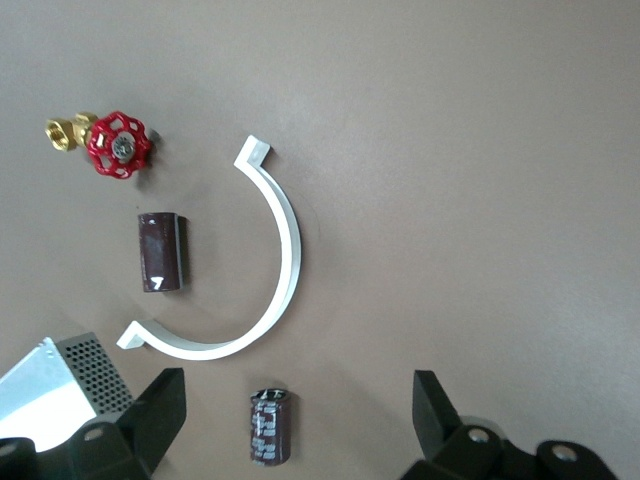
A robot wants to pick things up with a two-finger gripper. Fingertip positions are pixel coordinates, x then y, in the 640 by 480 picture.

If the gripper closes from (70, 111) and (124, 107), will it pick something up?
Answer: No

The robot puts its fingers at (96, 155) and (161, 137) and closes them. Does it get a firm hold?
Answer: Yes

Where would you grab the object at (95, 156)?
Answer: [[102, 179], [151, 116]]

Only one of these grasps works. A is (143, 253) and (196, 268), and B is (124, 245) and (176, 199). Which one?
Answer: A

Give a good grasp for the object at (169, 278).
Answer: [[151, 204], [185, 300]]

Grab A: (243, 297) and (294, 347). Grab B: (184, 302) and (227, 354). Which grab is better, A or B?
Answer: A

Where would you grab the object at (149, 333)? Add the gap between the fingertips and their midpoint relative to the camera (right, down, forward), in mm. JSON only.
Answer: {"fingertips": [[262, 299], [292, 324]], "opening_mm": 30, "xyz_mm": [-35, 51, 294]}

